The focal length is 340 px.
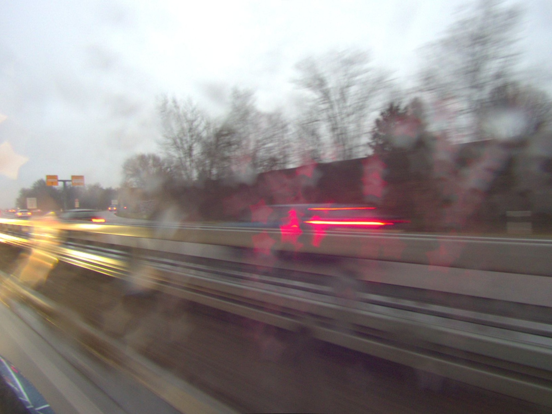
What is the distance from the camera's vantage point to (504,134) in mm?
16799

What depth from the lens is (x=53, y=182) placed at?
211 feet

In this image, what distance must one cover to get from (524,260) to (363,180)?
27.4 meters

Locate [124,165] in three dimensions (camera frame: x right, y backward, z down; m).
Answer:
(-30.50, -70.24, -8.12)

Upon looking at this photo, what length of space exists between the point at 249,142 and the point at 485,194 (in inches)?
800

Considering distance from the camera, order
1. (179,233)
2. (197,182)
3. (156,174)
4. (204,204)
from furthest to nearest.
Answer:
(156,174)
(197,182)
(204,204)
(179,233)

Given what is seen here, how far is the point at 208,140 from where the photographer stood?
38.1 metres

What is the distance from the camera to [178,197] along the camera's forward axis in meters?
44.7

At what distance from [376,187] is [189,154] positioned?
2763 cm

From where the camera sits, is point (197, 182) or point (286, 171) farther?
point (197, 182)

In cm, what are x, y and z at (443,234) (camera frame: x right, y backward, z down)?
(121, -244, 19)

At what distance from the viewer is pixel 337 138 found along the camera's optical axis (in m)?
27.1

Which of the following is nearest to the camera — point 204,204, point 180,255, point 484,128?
point 180,255

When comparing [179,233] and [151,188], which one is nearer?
[179,233]

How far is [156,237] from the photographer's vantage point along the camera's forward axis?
16.2 feet

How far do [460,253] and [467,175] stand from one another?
1931 centimetres

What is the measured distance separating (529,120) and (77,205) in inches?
2882

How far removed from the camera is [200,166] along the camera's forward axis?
129ft

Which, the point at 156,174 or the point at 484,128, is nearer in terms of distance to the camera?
the point at 484,128

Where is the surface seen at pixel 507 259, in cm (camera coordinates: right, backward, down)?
(137, -200, 30)

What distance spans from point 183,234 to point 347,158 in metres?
23.5

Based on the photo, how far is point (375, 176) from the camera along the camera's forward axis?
27558 mm

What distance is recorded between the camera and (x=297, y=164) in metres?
28.6
